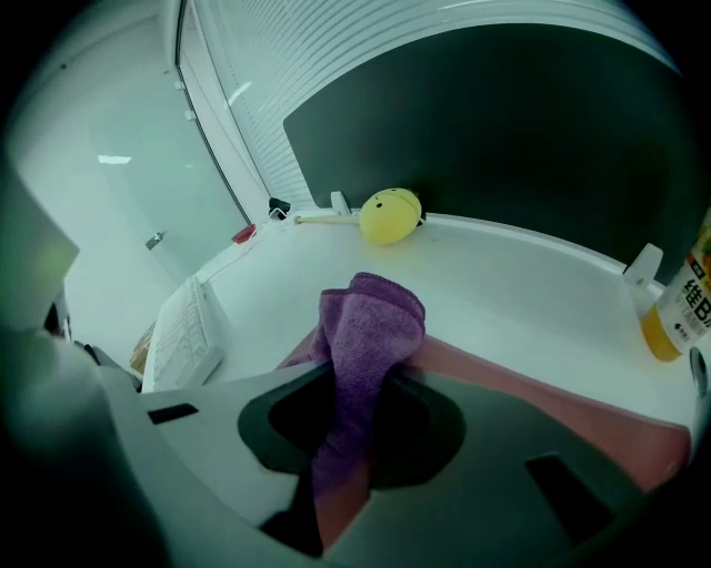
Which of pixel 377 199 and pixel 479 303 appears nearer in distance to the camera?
pixel 479 303

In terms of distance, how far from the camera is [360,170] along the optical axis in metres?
0.265

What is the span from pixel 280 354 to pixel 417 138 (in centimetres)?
30.3

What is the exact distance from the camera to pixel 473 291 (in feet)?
0.464

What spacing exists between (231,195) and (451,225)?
1.695 m

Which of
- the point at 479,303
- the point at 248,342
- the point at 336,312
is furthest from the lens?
the point at 248,342

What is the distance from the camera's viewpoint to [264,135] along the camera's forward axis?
0.385 m

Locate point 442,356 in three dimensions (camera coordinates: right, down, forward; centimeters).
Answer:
(6.4, 5.6, 11.1)

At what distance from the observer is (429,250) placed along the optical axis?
20.3 centimetres

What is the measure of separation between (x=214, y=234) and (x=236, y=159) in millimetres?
784

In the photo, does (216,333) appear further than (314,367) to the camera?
Yes

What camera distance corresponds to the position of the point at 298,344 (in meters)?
0.156

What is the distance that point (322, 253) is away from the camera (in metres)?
0.272

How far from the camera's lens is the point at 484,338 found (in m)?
0.108

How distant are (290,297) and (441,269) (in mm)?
187

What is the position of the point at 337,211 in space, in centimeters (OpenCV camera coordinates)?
(-4.3, -16.3, 37.1)

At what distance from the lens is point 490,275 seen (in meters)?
0.147

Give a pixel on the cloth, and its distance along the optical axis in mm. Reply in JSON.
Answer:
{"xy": [367, 332], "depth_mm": 92}

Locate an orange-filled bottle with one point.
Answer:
[680,305]
